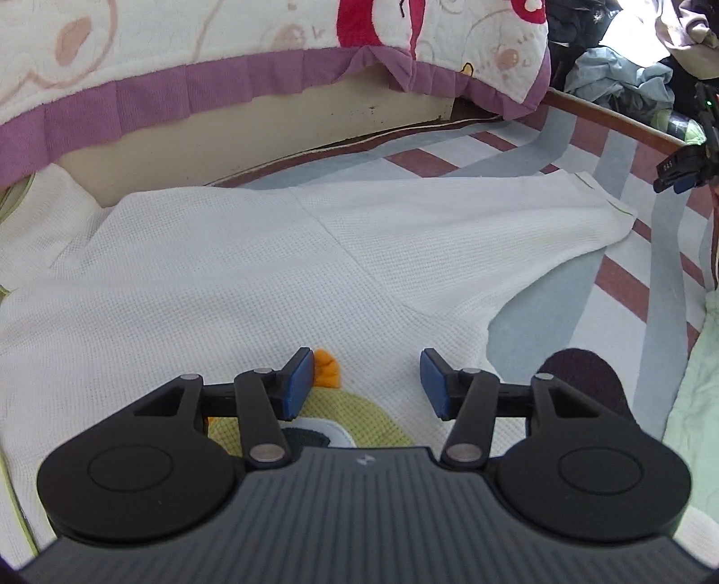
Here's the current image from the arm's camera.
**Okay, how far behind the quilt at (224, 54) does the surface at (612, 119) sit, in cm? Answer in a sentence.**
Depth-wise, the surface at (612, 119) exceeds the quilt at (224, 54) by 22.3 cm.

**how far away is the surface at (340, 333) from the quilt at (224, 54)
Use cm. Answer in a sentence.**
The quilt at (224, 54) and the surface at (340, 333) are 24.1 cm apart.

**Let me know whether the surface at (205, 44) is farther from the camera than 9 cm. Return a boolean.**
true

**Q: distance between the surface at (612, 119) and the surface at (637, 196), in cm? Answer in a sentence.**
The 3D distance between the surface at (612, 119) and the surface at (637, 196) comes to 15.2 cm.

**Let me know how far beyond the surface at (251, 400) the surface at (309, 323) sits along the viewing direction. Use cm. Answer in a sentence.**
Compared with the surface at (251, 400), the surface at (309, 323) is farther from the lens by 8.6 cm.

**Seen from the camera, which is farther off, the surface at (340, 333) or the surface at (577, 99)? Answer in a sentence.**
Between the surface at (340, 333) and the surface at (577, 99), the greater distance from the camera belongs to the surface at (577, 99).

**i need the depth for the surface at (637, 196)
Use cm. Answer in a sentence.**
The distance from the camera to the surface at (637, 196) comes out to 42.7 cm.

